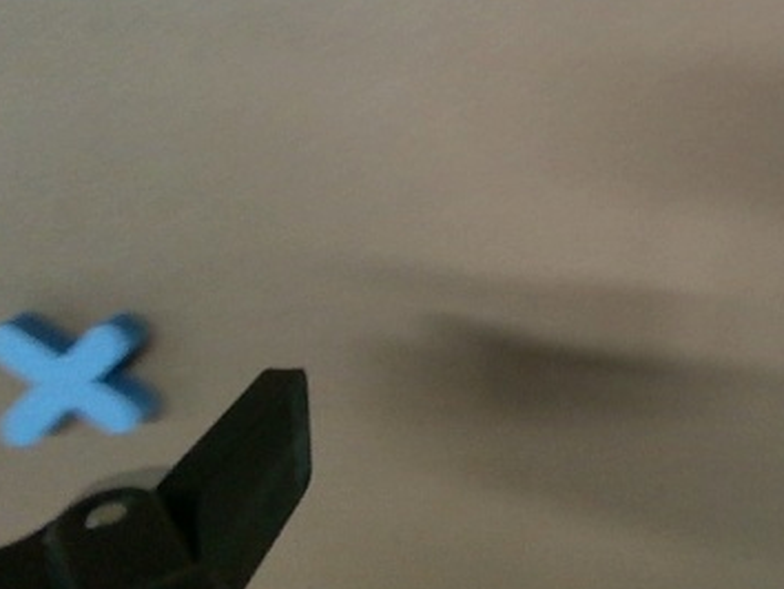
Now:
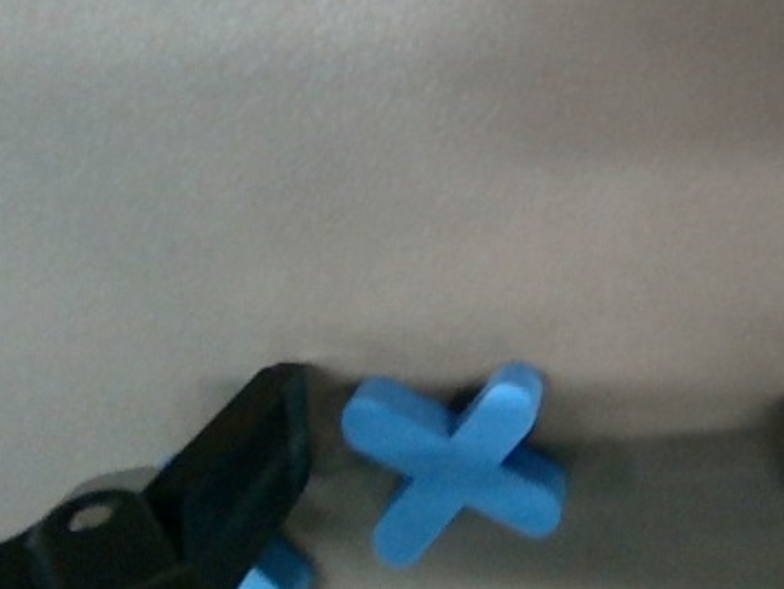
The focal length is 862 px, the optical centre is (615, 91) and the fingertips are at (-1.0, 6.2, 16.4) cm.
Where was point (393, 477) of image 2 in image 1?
[19, 382]
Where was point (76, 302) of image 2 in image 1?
out of view
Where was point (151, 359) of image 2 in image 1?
out of view
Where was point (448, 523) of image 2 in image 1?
[59, 420]
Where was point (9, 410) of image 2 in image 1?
out of view
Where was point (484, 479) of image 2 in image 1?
[83, 389]
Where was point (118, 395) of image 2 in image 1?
out of view
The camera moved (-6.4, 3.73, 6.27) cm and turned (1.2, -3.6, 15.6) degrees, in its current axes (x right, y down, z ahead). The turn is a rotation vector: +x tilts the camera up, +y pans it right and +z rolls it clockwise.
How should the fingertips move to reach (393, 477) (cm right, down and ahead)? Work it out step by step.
In image 1: (19, 382)
Lens distortion: small
Without the rotation = (19, 382) rotated by (-1.2, 3.6, -15.6) degrees = (188, 530)
Parallax in x = 188 - 393 = -205 px
Pixels from centre = 188 - 615 = -427 px
Depth = (focal length * move right - pixels from centre * move ahead) / parallax = (862 * (-6.4) - (-427) * 6.27) / (-205) = (-5516.8 - (-2677.29)) / (-205) = -2839.51 / (-205) = 13.9 cm
Right of the camera = (x - centre x) * depth / focal length = (393 - 615) * 13.9 / 862 = -3.6 cm
Down from the camera = (y - centre y) * depth / focal length = (477 - 91) * 13.9 / 862 = 6.2 cm
Offset = (right, down, depth) - fingertips = (-3.6, 6.2, 13.9) - (-1.0, 6.2, 16.4) = (-2.6, 0.0, -2.5) cm
Between the fingers? maybe
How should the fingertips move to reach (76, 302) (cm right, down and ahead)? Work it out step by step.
In image 1: out of view, so can't triangulate
Depth by eye: about 14.5 cm
Right of the camera = (x - centre x) * depth / focal length = (76 - 615) * 14.5 / 862 = -9.1 cm
Down from the camera = (y - centre y) * depth / focal length = (302 - 91) * 14.5 / 862 = 3.5 cm
Offset = (right, down, depth) - fingertips = (-9.1, 3.5, 14.5) - (-1.0, 6.2, 16.4) = (-8.1, -2.7, -1.9) cm
Between the fingers? no
